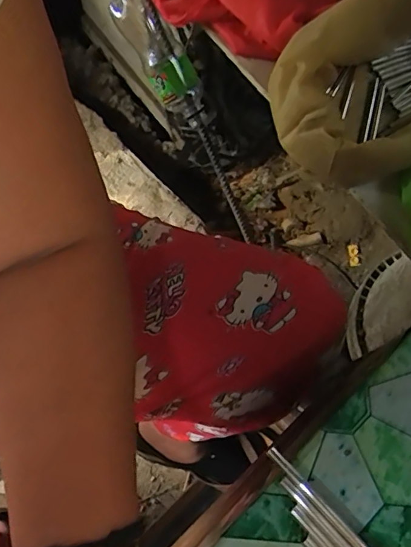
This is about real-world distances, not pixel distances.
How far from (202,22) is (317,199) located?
1.404 ft

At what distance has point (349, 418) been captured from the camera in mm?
273

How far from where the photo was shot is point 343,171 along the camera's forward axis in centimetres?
46.9

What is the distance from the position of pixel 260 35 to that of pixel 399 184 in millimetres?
218

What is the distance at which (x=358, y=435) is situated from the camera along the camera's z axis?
27.0cm

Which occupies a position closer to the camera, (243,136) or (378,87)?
(378,87)

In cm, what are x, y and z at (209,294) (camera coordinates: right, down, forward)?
(0.3, 1.6, 35.2)

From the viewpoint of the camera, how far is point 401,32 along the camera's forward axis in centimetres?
53.3

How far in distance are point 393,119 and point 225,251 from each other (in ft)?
0.90

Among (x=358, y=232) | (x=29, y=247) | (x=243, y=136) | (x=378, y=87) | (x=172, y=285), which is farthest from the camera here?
(x=243, y=136)

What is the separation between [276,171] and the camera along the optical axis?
3.156 ft

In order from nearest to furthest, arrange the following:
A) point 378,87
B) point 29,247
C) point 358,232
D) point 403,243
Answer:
point 29,247
point 403,243
point 378,87
point 358,232

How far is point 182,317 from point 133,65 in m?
0.78

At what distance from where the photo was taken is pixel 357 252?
34.10 inches

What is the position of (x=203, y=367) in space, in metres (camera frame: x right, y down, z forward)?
(-0.001, 0.074, 0.360)

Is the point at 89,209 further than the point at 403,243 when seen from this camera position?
No

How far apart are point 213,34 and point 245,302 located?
347mm

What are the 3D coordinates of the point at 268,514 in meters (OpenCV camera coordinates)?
(0.036, 0.137, 0.255)

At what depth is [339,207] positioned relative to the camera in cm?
85.5

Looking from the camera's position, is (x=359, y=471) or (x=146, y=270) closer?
(x=359, y=471)

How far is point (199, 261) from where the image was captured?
0.37m

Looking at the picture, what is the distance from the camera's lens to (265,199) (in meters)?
0.93

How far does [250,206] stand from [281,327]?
2.063 ft
